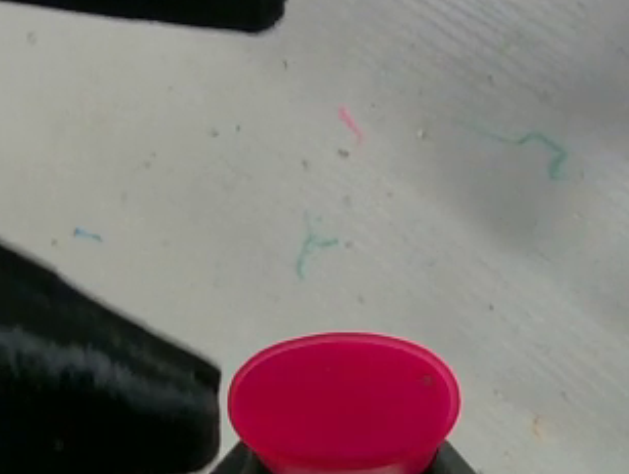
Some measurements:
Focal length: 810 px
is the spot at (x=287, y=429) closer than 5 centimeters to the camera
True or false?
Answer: false
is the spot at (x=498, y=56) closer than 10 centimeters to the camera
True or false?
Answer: false
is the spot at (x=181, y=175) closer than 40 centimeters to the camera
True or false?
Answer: true
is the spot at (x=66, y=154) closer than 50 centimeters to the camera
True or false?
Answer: true
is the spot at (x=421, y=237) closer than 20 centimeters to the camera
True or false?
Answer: false
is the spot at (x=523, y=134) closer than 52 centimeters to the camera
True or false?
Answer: true
